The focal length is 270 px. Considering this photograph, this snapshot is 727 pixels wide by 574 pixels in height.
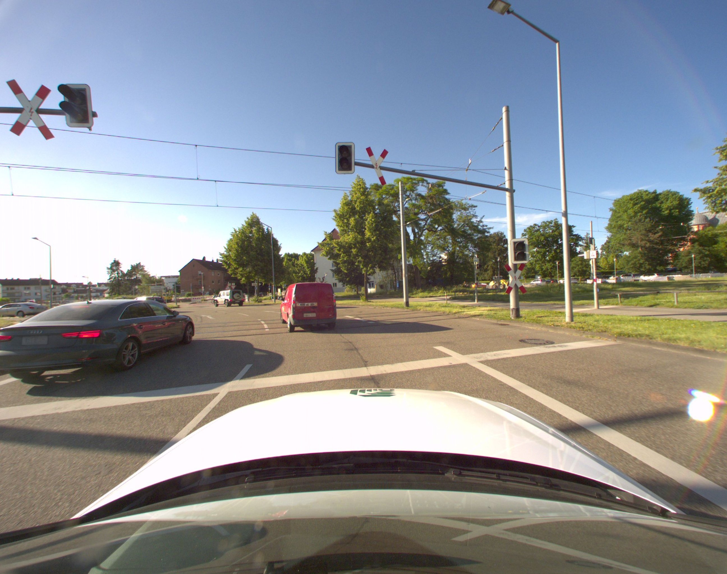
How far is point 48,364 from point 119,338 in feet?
3.38

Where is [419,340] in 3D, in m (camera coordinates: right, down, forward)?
(1.42, 1.50, 7.55)

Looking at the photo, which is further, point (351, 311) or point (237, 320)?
point (351, 311)

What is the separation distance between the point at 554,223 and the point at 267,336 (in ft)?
264

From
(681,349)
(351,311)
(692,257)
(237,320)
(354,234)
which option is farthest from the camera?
(692,257)

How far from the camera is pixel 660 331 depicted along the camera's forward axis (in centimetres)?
687

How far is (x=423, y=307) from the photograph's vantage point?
58.0ft

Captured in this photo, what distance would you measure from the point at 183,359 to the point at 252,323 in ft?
21.7

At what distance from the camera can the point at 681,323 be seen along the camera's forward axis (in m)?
7.67

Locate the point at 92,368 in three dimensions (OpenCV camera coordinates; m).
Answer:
(-4.74, 1.41, 4.68)

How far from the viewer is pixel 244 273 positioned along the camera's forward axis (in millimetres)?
39622

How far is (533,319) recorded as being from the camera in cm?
983

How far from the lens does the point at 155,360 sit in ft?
20.0

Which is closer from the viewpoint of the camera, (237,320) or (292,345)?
(292,345)

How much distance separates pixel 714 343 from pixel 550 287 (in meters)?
25.8

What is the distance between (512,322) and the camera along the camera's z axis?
10213 millimetres

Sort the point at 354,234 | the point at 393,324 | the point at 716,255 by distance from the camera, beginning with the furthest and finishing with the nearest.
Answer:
the point at 716,255 > the point at 354,234 > the point at 393,324

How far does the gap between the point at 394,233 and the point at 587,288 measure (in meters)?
20.9

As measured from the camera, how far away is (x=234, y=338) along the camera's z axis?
865 centimetres

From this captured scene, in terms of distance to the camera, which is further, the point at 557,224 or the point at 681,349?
the point at 557,224

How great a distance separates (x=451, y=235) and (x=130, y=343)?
108 feet

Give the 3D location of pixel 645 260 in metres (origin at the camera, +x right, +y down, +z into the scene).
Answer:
(60.13, -5.32, 59.11)

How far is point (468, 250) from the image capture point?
139ft
